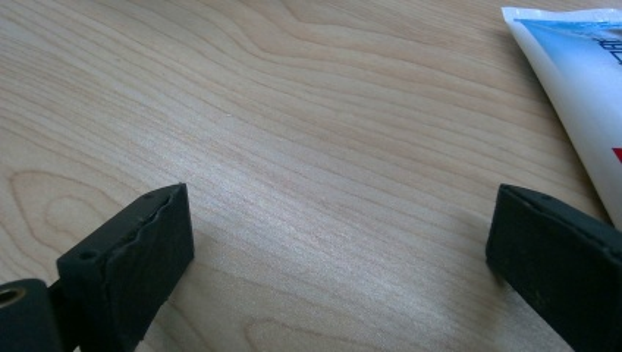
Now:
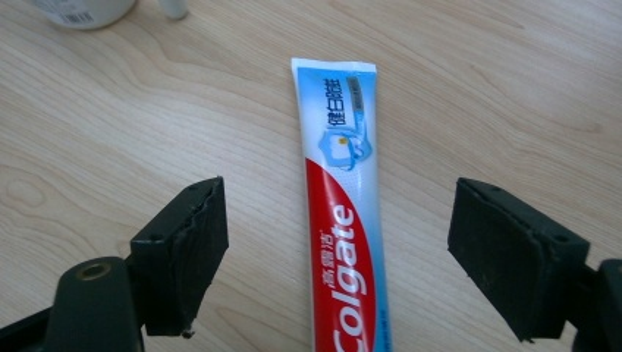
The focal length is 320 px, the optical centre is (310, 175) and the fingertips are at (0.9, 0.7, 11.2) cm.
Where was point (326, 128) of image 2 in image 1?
out of view
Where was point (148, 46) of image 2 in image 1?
[267, 5]
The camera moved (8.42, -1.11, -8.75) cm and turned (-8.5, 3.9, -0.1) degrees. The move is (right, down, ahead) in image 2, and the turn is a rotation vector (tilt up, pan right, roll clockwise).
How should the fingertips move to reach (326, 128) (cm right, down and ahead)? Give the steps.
In image 1: out of view, so can't triangulate
Depth by eye ≈ 18.5 cm
Right of the camera = (x - centre x) × depth / focal length = (326 - 310) × 18.5 / 320 = 0.9 cm
Down from the camera = (y - centre y) × depth / focal length = (128 - 175) × 18.5 / 320 = -2.7 cm
Offset = (right, down, depth) - fingertips = (0.9, -2.7, 18.5) - (0.9, 0.7, 11.2) = (0.0, -3.4, 7.3) cm
Is that point where the fingertips would close? no
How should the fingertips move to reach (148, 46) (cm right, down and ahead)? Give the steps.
In image 1: (267, 5)
Lens distortion: small
Without the rotation = (267, 5) rotated by (8.5, -3.9, 0.1) degrees = (239, -64)
Disparity in y = -64 - 46 = -110 px
Pixels from centre = -64 - 175 = -239 px
Depth = (focal length × move down - pixels from centre × move ahead) / disparity = (320 × (-1.11) - (-239) × (-8.75)) / (-110) = (-355.2 - 2091.25) / (-110) = -2446.45 / (-110) = 22.2 cm
Right of the camera ≈ -11.3 cm
Down from the camera ≈ -9.1 cm
Offset = (right, down, depth) - fingertips = (-11.3, -9.1, 22.2) - (0.9, 0.7, 11.2) = (-12.2, -9.8, 11.0) cm
Is that point where the fingertips would close? no
